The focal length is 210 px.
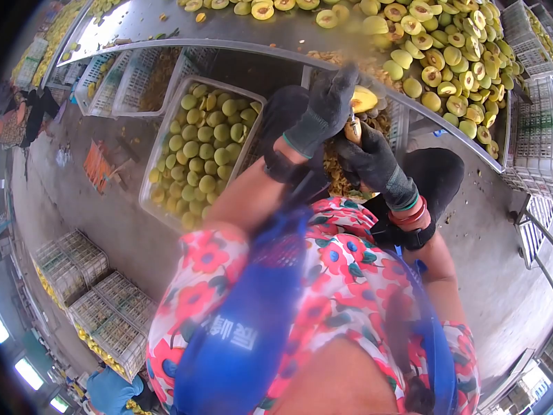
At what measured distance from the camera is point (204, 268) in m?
0.22

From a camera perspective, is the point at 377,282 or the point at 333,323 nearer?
the point at 333,323

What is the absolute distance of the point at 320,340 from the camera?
0.16 meters

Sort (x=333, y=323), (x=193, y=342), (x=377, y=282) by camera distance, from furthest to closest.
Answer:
1. (x=377, y=282)
2. (x=333, y=323)
3. (x=193, y=342)

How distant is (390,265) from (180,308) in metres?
0.26

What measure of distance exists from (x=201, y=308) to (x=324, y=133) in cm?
23.7

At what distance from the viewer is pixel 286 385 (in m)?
0.12

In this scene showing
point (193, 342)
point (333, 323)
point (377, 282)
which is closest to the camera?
point (193, 342)

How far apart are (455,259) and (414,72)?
98.8cm

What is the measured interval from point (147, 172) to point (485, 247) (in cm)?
170.1

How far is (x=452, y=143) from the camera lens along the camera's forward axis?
717 mm

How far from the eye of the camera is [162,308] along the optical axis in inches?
6.71

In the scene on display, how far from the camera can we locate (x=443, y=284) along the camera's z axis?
0.818 ft

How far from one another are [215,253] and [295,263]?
0.10 m

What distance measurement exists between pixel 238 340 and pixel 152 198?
0.78 meters

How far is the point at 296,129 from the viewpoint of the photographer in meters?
0.26

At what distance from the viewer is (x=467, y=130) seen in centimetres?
36.0

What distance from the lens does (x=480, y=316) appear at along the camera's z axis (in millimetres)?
750

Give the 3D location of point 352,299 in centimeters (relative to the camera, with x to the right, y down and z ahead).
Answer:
(8.5, 10.5, 21.5)

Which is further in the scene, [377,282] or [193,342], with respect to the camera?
[377,282]

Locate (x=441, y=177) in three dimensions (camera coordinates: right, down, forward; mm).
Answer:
(379, -74, 380)

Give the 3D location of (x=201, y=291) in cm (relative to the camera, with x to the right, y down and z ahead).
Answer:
(-7.6, 8.1, 18.9)
